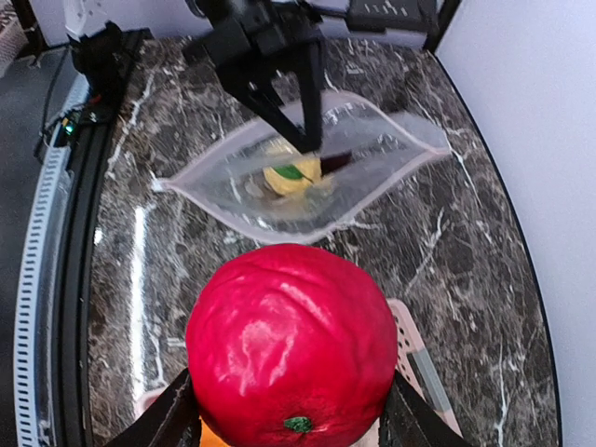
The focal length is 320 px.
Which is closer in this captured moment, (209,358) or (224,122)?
(209,358)

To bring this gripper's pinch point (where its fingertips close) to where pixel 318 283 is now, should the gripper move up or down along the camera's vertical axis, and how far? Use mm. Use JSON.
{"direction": "up", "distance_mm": 36}

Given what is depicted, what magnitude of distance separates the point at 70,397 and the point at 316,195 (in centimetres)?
38.6

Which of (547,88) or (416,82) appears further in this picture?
(416,82)

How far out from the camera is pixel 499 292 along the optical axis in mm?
430

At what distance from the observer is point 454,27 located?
62.3 centimetres

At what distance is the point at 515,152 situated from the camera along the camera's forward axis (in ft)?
1.683

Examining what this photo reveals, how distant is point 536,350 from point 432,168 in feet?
1.216

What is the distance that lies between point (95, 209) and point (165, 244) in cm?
12.8

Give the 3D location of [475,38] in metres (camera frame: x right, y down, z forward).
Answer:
(0.431, -0.430, 0.567)

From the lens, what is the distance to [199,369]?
7.7 centimetres

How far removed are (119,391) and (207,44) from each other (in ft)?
1.238

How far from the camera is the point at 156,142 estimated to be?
1.529 feet

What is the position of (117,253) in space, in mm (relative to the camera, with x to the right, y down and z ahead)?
(-230, 40, 385)

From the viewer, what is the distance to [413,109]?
57.5cm

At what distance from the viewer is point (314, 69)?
17.8 centimetres

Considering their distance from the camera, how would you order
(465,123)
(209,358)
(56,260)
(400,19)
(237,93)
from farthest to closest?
(465,123), (56,260), (237,93), (400,19), (209,358)

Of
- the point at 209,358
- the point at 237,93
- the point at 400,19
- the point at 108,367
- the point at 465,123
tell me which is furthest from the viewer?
the point at 465,123

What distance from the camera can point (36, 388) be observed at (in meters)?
0.287

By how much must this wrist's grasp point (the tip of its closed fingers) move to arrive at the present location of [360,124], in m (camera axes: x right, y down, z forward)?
(0.049, -0.120, 0.114)

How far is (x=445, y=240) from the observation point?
17.96 inches

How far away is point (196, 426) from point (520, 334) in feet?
1.720

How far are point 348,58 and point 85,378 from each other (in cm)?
74.0

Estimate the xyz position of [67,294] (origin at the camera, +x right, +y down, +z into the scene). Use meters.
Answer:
(-0.297, 0.095, 0.350)

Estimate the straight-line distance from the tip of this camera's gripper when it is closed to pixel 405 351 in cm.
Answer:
27.6

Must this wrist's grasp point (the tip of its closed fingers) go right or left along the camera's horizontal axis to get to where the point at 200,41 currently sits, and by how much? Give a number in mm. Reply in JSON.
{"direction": "left", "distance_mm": 51}

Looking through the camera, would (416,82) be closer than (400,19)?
No
